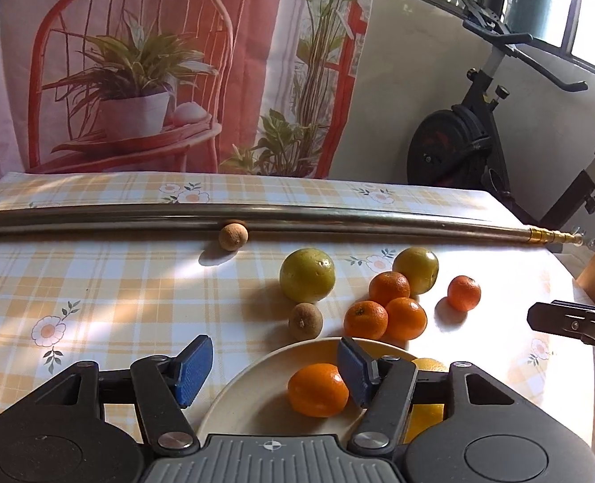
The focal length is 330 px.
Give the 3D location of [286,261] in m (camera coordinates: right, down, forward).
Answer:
(-0.009, 0.017, 0.274)

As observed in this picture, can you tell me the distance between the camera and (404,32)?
1197 mm

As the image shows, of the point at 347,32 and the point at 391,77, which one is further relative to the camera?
the point at 391,77

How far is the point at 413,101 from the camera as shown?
139.6cm

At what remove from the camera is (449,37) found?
1.22m

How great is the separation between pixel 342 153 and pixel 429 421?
1410mm

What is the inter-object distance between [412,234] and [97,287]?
1.152 ft

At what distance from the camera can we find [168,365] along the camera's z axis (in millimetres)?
93

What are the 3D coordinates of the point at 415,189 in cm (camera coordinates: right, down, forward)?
(20.1, -9.0, 53.9)

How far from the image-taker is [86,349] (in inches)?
7.83

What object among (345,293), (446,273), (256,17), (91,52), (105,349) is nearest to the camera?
(105,349)

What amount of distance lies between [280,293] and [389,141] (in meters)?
1.38

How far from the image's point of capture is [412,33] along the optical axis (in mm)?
1202

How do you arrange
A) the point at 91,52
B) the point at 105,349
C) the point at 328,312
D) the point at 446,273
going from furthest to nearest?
the point at 91,52 > the point at 446,273 > the point at 328,312 > the point at 105,349

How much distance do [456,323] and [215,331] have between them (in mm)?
229

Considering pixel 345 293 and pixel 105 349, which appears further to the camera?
pixel 345 293

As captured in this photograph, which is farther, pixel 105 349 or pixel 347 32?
pixel 347 32

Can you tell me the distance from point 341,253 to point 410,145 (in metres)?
1.38

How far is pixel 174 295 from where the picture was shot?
0.26 m

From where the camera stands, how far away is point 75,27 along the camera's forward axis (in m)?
0.35

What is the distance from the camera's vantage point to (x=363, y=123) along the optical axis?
4.611 ft

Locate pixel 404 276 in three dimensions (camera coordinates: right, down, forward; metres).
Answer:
(0.098, 0.031, 0.292)

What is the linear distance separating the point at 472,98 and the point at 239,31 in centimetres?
93.3
